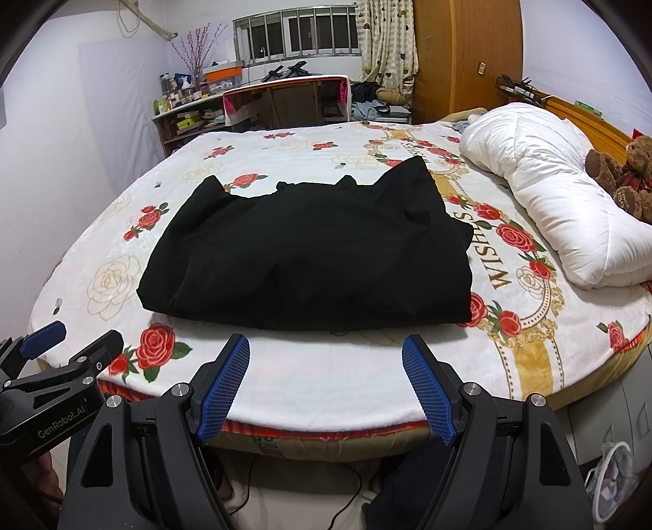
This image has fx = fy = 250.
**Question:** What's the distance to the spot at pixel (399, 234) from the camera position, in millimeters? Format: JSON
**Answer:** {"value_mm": 340}

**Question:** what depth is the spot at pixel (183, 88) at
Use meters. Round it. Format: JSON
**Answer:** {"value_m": 1.47}

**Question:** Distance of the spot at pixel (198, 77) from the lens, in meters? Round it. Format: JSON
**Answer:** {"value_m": 1.47}

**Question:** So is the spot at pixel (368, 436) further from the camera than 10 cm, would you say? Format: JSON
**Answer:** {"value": true}

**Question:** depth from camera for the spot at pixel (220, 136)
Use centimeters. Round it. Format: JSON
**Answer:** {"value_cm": 122}

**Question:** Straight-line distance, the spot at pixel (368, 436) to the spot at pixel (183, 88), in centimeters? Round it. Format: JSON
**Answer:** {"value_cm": 254}

